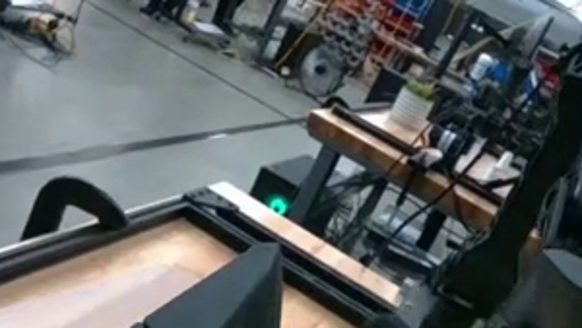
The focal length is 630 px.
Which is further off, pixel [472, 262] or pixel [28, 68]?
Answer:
Pixel [28, 68]
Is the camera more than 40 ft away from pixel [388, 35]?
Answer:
Nope
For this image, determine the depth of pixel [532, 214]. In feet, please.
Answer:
2.2 ft
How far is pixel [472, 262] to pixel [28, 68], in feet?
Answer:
12.3 ft
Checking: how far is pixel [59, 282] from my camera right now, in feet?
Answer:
2.1 ft
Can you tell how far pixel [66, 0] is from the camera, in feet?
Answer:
17.1 ft
